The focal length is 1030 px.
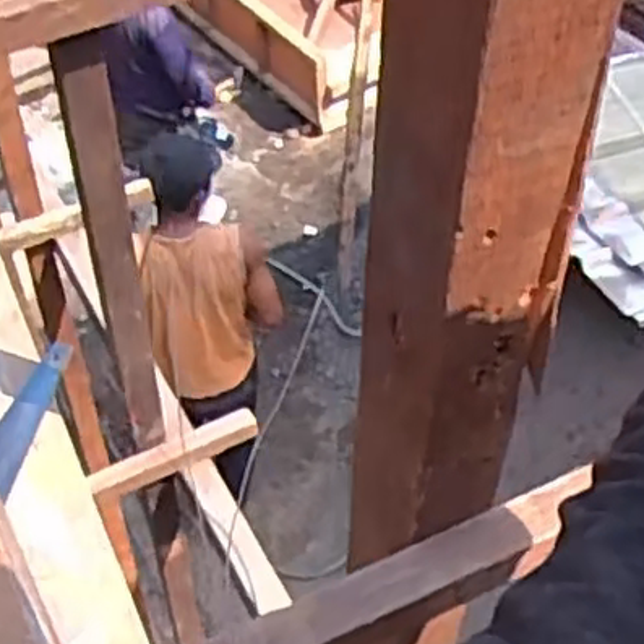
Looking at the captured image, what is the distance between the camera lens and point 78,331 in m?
2.008

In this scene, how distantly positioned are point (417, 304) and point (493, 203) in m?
0.077

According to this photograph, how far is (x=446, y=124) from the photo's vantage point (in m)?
0.389

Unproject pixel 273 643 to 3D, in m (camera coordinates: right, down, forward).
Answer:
(-0.025, 0.169, 0.534)

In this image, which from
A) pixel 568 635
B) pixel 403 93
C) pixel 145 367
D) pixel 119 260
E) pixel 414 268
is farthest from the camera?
pixel 145 367

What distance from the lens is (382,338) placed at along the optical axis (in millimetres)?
499

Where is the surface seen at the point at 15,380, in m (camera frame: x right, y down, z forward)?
(-0.483, 0.092, 1.599)

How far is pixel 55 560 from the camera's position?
52.44 inches

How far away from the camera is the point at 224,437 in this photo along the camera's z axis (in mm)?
1558

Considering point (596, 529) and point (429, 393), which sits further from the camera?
point (429, 393)

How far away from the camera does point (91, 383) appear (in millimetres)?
2131

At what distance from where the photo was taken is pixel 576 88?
377 mm

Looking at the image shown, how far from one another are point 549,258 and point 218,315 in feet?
7.580

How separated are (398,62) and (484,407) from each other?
17.7 cm

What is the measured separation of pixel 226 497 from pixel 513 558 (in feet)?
3.472

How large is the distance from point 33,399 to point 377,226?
1.217m

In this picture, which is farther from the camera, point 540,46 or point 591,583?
point 540,46

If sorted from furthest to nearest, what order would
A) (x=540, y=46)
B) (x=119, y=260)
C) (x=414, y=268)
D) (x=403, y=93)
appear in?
(x=119, y=260) → (x=414, y=268) → (x=403, y=93) → (x=540, y=46)

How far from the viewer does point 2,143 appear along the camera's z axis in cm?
172.5

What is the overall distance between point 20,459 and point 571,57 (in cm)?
130.5

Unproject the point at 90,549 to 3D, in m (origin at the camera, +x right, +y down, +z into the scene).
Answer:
(-0.310, 0.304, 1.353)

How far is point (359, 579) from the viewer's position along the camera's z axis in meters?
0.558
